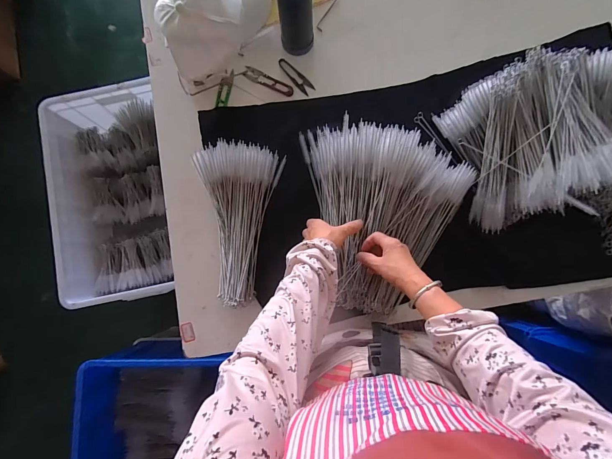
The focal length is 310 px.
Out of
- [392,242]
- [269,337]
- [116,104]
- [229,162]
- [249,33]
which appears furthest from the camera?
[116,104]

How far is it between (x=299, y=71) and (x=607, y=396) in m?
1.05

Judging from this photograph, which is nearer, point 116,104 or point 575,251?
point 575,251

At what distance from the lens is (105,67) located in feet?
4.68

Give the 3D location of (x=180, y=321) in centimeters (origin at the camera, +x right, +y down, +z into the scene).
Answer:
(-25.3, 18.5, 63.3)

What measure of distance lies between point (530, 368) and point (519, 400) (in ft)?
0.11

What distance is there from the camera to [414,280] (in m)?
0.45

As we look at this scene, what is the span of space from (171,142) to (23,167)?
4.606ft

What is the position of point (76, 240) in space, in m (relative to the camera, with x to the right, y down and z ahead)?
(-0.675, 0.032, 0.921)

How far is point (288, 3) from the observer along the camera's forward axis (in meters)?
0.56

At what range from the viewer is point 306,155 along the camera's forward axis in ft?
2.05

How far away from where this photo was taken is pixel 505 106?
0.54 m

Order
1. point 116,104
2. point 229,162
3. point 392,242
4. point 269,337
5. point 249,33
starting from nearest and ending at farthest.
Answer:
point 269,337, point 392,242, point 229,162, point 249,33, point 116,104

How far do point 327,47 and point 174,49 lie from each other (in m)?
0.32

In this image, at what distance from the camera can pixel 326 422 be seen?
0.25 meters

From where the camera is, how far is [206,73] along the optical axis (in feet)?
2.14

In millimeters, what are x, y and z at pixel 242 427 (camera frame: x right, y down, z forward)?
(-51, 157, 250)

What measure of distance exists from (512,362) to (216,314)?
50.4 centimetres

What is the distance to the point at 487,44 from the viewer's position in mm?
659

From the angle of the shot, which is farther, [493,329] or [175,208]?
[175,208]

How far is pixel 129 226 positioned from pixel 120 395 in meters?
0.51

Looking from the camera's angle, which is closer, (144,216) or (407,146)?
(407,146)

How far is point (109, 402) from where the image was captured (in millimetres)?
902
